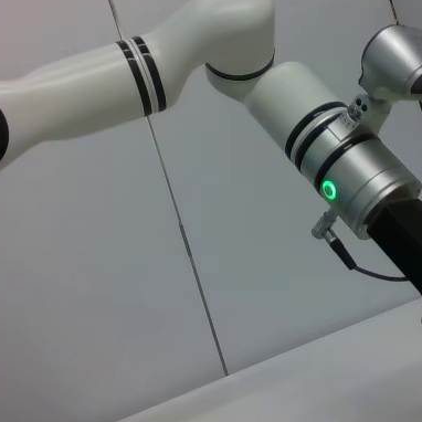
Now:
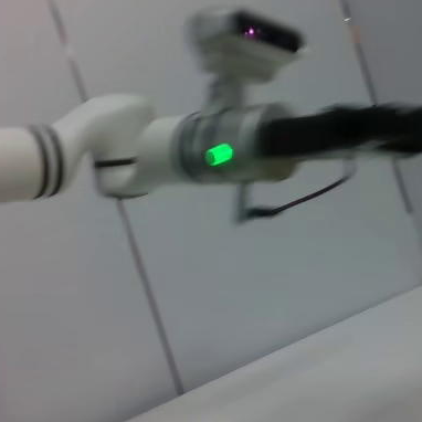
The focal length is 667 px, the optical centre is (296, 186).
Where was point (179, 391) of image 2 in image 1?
[225, 371]
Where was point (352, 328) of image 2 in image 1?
[393, 319]
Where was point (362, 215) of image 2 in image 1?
hidden
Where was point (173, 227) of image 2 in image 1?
[221, 214]
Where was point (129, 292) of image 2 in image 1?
[178, 276]
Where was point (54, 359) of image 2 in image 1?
[106, 338]
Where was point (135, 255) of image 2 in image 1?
[184, 241]
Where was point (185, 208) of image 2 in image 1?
[232, 196]
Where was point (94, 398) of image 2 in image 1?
[142, 376]
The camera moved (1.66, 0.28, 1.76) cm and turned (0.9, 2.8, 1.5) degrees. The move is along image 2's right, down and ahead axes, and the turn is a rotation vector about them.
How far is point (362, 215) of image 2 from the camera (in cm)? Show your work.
Match in image 1: hidden, so can't triangulate
Estimated depth ≈ 99.5 cm
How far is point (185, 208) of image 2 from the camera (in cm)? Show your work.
Match in image 1: (232, 196)
Lens distortion: small
With the camera's turn undone = (232, 196) rotated by (-0.9, -2.8, -1.5) degrees = (199, 209)
Disparity in x = 199 - 185 = 14 px
Pixels from centre = 199 - 296 = -97 px
Depth = (focal length * move right - pixels from centre * move ahead) / disparity = (667 * 1.66 - (-97) * 1.76) / 14 = (1107.22 - (-170.72)) / 14 = 1277.94 / 14 = 91.3 cm
